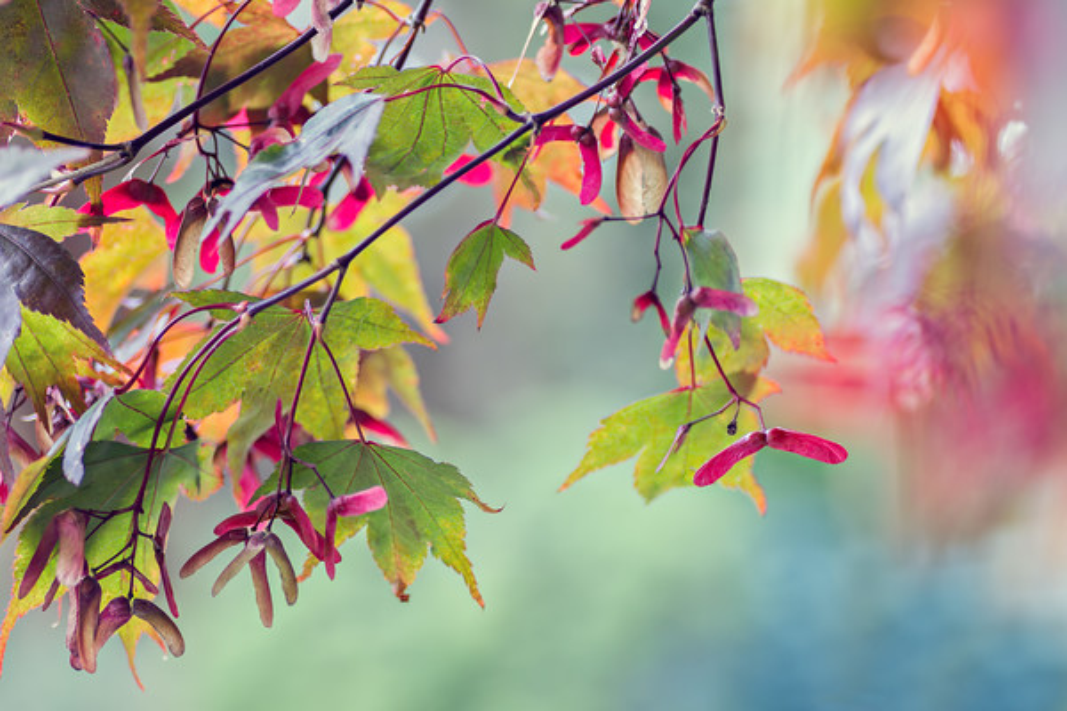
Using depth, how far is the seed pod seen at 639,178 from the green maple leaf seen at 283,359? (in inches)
roughly 3.6 in

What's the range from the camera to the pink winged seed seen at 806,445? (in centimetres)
Depth: 31.1 cm.

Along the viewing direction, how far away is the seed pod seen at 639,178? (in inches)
Estimated at 13.1 in.

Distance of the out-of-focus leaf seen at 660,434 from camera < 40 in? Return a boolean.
true

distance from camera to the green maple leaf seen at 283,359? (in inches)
It's about 13.9 in away.

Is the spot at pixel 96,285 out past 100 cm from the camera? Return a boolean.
false

